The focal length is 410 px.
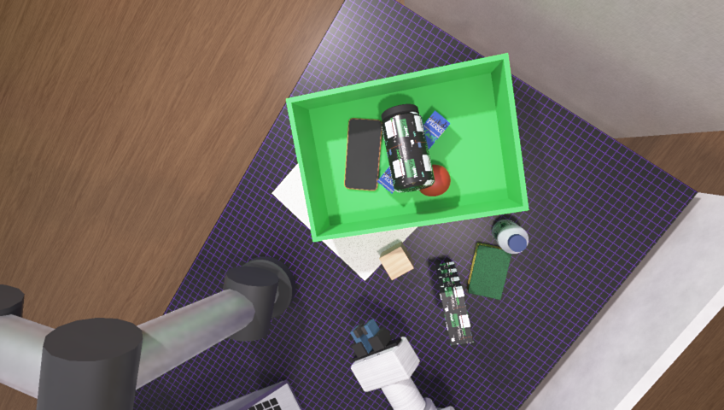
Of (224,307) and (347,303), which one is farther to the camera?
(347,303)

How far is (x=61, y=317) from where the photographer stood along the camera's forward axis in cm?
193.8

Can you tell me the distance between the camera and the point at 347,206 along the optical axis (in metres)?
0.845

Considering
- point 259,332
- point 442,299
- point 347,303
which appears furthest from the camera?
point 347,303

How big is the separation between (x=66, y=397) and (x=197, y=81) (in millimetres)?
1492

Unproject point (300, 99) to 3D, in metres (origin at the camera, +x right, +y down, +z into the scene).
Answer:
(-0.109, -0.185, 0.713)

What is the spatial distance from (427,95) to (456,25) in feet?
1.692

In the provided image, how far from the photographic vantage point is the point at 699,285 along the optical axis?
0.657 metres

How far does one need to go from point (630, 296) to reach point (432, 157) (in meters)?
0.470

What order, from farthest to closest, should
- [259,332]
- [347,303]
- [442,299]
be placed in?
1. [347,303]
2. [259,332]
3. [442,299]

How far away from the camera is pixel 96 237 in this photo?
1857mm

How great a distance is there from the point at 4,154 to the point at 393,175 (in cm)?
206.0

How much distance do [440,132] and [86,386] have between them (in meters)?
0.639

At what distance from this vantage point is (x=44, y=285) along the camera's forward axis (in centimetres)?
192.8

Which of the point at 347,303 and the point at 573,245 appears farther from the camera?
the point at 347,303

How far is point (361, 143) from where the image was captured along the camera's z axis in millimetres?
816

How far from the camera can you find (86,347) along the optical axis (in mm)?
470

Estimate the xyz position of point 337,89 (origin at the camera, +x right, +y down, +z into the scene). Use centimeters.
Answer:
(-4.2, -20.0, 70.2)

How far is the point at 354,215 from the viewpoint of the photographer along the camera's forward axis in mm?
846

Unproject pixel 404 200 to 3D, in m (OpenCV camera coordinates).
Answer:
(0.086, -0.010, 0.828)

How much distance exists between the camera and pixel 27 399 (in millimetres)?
2026

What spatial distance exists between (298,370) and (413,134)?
58.4 cm

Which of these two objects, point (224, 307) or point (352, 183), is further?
point (352, 183)
